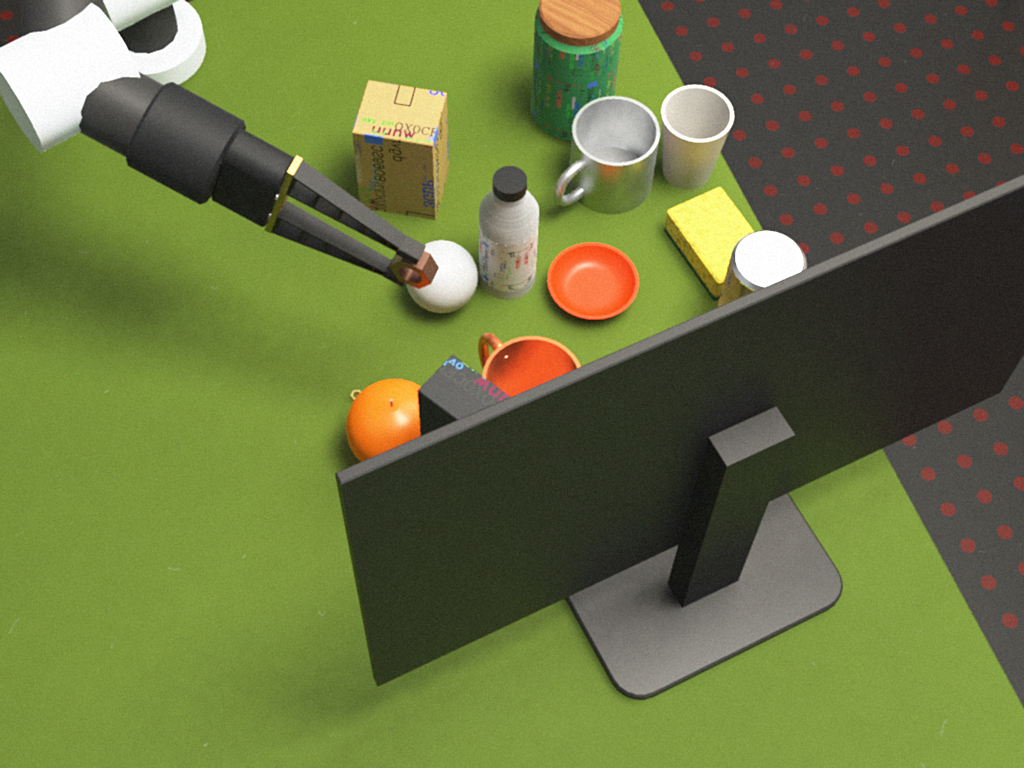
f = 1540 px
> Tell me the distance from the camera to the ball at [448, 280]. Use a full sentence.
Relative to the camera, the ball at [448, 280] sits at a depth of 1.4 m.
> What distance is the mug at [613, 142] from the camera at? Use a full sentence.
From the viewpoint of this photo, the mug at [613, 142] is 1.5 m away.
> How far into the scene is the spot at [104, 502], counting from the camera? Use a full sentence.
The spot at [104, 502] has a depth from the camera of 1.3 m.
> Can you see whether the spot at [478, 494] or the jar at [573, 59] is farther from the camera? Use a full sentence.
Of the spot at [478, 494] and the jar at [573, 59], the camera is farther from the jar at [573, 59].
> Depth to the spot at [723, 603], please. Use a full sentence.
The spot at [723, 603] appears at a camera distance of 1.3 m.
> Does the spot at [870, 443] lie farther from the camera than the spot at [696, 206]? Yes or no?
no
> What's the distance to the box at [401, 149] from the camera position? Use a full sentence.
In this image, the depth of the box at [401, 149] is roughly 1.4 m.
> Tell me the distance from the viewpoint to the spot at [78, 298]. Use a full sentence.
From the lens, the spot at [78, 298] is about 1.4 m away.
